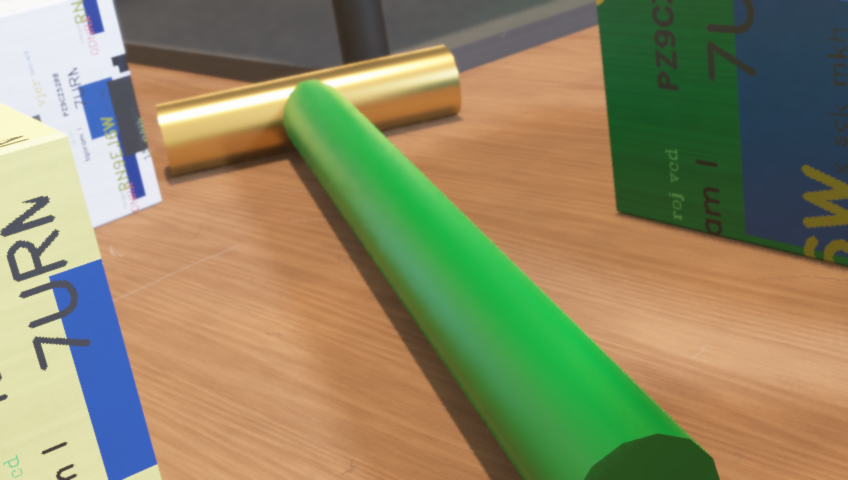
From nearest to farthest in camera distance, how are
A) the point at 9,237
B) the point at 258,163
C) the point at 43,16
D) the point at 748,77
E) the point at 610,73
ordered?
1. the point at 9,237
2. the point at 748,77
3. the point at 610,73
4. the point at 43,16
5. the point at 258,163

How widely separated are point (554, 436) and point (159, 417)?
106mm

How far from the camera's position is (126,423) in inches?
7.56

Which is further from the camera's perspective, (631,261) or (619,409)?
(631,261)

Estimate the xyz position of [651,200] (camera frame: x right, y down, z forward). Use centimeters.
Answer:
(6.1, -1.1, 30.9)

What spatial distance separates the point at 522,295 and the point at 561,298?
0.191 ft

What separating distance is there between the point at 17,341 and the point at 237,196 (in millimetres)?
213

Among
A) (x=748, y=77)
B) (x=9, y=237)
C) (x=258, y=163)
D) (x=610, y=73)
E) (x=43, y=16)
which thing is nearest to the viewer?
(x=9, y=237)

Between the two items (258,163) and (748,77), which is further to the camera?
(258,163)

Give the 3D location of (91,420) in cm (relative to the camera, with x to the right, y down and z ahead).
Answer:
(-5.4, 2.9, 18.8)

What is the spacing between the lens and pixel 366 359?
0.261 metres

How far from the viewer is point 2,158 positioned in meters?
0.171

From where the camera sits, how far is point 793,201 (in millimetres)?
272

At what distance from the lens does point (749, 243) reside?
28.8 centimetres

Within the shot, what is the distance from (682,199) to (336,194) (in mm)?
96

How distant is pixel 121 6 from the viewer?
79.9 cm

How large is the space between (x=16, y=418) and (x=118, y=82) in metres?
0.214

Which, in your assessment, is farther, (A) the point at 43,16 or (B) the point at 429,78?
(B) the point at 429,78

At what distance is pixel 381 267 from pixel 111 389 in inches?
3.97

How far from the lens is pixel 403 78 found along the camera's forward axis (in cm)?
42.5

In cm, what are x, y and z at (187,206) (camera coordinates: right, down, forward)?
(-7.9, -1.1, 38.8)

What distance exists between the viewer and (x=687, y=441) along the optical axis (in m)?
0.169

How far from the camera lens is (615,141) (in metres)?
0.312
